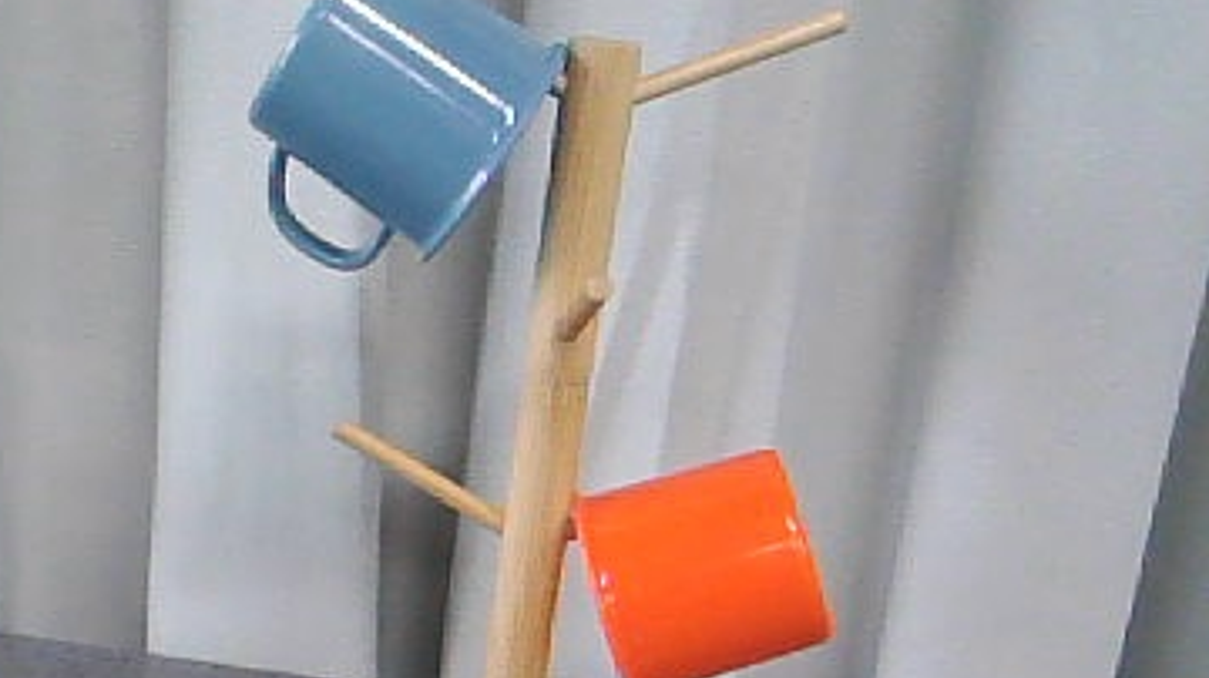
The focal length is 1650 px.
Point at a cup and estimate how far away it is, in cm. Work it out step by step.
Pixel: (408, 88)
Edges: (282, 56), (484, 182)
Size in pixels = √((484 - 282)² + (182 - 56)²) = 238 px
Actual size ≈ 6.7 cm
Distance from the camera = focal length × actual size / size in pixels = 1650 × 6.7 / 238 = 46.4 cm
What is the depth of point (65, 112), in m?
0.671
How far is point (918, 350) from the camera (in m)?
0.648
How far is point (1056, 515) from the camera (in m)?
0.648
